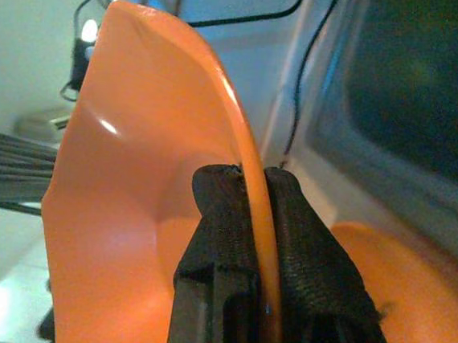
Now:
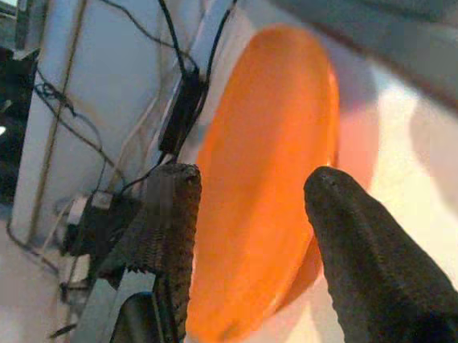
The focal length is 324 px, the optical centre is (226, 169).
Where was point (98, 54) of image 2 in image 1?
hidden
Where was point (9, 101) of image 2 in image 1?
hidden
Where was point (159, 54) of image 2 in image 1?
hidden
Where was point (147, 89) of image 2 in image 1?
hidden
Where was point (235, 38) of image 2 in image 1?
hidden
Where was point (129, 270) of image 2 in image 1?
on the gripper
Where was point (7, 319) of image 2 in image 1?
out of view
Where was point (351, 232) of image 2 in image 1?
on the gripper
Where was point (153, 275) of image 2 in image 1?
on the gripper
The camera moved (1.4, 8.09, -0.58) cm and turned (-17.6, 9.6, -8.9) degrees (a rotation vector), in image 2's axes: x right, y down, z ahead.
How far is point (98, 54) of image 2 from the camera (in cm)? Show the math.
Same point in image 1: hidden, so can't triangulate
Depth: about 48.2 cm
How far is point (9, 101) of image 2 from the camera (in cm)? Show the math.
Same point in image 1: hidden, so can't triangulate
Depth: about 58.7 cm
